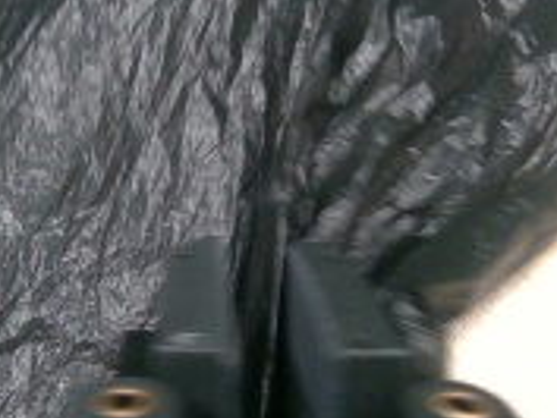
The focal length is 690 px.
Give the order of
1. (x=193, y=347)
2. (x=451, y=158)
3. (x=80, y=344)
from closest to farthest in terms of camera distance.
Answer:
(x=193, y=347)
(x=80, y=344)
(x=451, y=158)

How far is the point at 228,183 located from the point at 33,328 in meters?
0.040

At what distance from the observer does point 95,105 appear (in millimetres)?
131

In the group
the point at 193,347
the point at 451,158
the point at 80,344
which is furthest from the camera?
the point at 451,158

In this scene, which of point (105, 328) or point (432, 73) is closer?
point (105, 328)

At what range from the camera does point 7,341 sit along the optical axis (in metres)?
0.100

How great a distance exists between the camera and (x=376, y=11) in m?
0.143

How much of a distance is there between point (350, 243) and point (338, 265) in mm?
19

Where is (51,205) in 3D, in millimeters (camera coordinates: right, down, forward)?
(-40, -1, 117)

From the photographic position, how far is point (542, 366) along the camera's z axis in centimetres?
10.4

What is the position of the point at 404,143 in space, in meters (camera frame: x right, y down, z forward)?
(0.021, -0.011, 0.123)

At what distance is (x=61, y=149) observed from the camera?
12.5cm

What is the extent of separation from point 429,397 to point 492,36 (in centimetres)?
9.0

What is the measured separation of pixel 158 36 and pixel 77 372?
74mm

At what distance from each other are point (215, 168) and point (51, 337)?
0.133 ft

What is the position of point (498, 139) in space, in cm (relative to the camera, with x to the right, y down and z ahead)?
(3.7, -1.2, 12.5)

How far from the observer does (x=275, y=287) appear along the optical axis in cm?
10.2

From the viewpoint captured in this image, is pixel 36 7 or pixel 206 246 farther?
pixel 36 7

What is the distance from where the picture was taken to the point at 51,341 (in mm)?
100

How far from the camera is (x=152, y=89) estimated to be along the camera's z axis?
5.20 inches

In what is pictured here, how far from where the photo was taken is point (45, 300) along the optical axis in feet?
0.344
